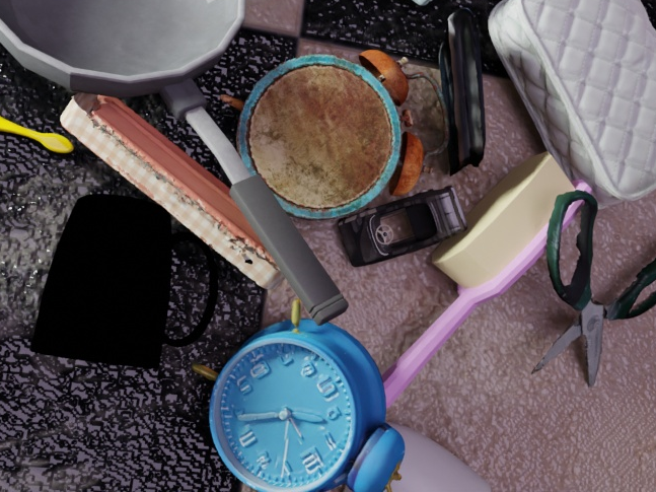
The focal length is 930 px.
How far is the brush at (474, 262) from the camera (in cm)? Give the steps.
Edge pixels: (585, 183), (384, 386)
True span across the view ≈ 21.0 cm
Apparent span = √((585 - 384)² + (386 - 183)²) = 286 px
Distance from the camera = focal length · true span / apparent span = 930 · 21.0 / 286 = 68.3 cm
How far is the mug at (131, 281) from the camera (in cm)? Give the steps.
Edge pixels: (42, 290), (218, 289)
True span across the view ≈ 11.6 cm
Apparent span = √((218 - 42)² + (290 - 289)²) = 176 px
Distance from the camera = focal length · true span / apparent span = 930 · 11.6 / 176 = 61.3 cm
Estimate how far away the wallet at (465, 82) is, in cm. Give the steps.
Edge pixels: (457, 10), (468, 165)
True span across the view ≈ 11.7 cm
Apparent span = √((468 - 457)² + (165 - 10)²) = 155 px
Distance from the camera = focal length · true span / apparent span = 930 · 11.7 / 155 = 70.2 cm
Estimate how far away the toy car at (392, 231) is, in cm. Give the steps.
Edge pixels: (342, 245), (461, 208)
True span across the view ≈ 9.2 cm
Apparent span = √((461 - 342)² + (245 - 208)²) = 125 px
Distance from the camera = focal length · true span / apparent span = 930 · 9.2 / 125 = 68.4 cm
